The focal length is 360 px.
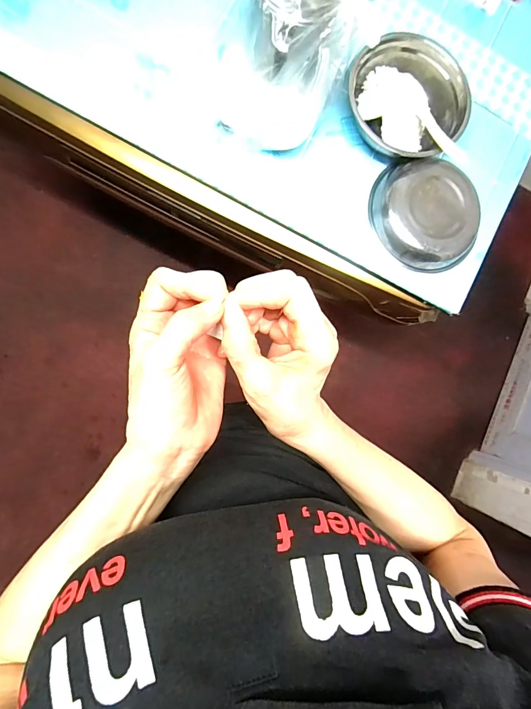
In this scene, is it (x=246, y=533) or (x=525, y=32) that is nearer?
(x=246, y=533)

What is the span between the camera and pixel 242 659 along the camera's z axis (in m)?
0.168

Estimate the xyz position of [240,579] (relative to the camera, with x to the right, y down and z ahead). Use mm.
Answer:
(-13, 113, 183)

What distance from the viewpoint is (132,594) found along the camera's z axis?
17.9 cm

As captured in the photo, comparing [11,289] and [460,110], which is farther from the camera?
[11,289]

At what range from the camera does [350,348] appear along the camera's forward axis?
1362 mm

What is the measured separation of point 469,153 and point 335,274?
1.003 ft

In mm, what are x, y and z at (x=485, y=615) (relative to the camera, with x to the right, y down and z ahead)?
(134, 158, 220)

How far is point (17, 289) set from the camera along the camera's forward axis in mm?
1173

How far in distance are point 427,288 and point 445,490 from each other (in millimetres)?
1134

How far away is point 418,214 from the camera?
0.552 metres

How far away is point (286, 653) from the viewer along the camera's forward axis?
168 millimetres

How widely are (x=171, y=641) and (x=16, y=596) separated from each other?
16.2cm

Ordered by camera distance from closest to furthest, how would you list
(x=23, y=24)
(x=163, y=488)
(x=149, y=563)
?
(x=149, y=563), (x=163, y=488), (x=23, y=24)

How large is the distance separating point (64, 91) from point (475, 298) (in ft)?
4.507

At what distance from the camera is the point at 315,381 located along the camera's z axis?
24.0 cm

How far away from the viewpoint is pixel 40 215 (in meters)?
1.210

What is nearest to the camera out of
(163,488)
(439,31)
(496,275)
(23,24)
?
(163,488)

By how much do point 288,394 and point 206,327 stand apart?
0.232 feet

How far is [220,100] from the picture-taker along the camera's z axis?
0.535 meters

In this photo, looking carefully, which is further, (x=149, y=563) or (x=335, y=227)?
(x=335, y=227)

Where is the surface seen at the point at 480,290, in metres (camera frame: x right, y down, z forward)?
(0.803, -0.238, 1.348)

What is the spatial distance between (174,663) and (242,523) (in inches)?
2.63
